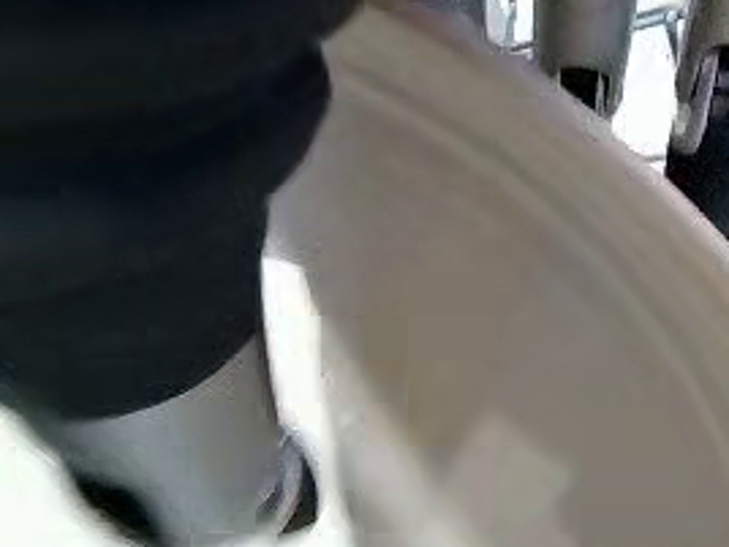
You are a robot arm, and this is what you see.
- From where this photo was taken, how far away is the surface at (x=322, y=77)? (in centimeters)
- 7.1 centimeters
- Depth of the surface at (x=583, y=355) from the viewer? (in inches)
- 4.1 inches
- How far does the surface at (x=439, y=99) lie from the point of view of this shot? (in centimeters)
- 8.5 centimeters
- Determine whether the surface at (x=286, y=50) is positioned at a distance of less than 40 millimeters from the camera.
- No
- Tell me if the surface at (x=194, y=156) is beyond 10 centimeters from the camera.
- No
